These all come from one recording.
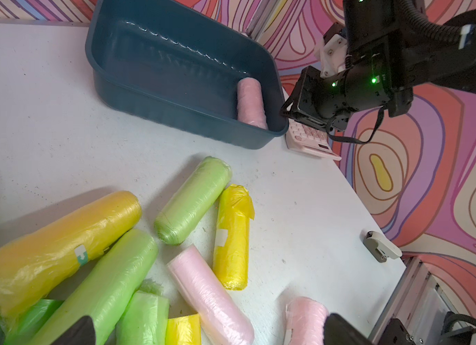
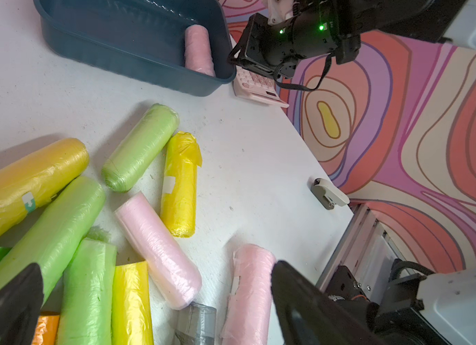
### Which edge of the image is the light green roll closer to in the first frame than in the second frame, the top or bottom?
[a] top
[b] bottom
b

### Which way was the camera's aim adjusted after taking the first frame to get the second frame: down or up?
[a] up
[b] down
b

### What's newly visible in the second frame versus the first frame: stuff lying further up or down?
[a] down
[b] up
a

